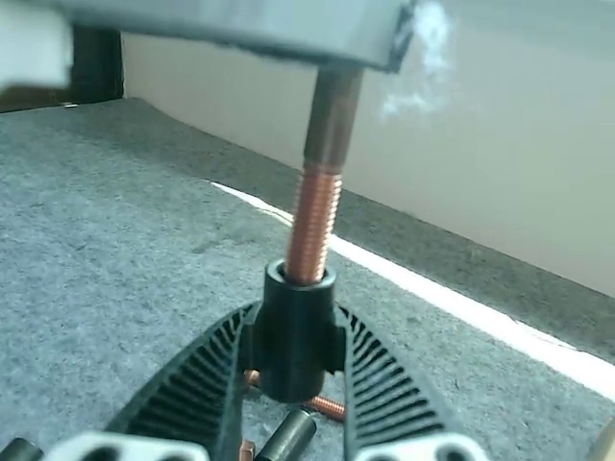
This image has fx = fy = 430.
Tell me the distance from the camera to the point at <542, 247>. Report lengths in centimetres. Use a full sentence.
Looking through the camera, the point at <542, 247> is about 44.5 cm away.
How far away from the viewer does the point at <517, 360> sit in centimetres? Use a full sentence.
The z-distance from the camera to the point at <517, 360> is 32.4 cm.
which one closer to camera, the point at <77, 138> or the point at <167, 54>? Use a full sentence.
When the point at <77, 138> and the point at <167, 54> are compared by distance to the camera, the closer is the point at <77, 138>.
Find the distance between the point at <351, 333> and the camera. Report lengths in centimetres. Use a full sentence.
Along the camera's viewing axis, the point at <351, 333> is 10.9 cm out.
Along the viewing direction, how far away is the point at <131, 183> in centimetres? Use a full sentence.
From where the picture was taken, the point at <131, 183> is about 47.2 cm away.
